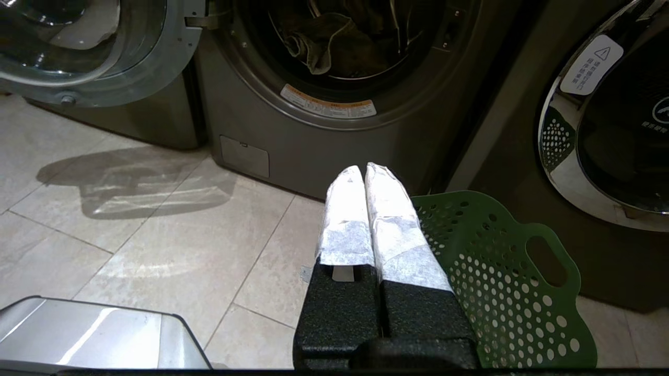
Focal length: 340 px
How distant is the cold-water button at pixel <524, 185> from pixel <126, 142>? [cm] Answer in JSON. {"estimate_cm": null}
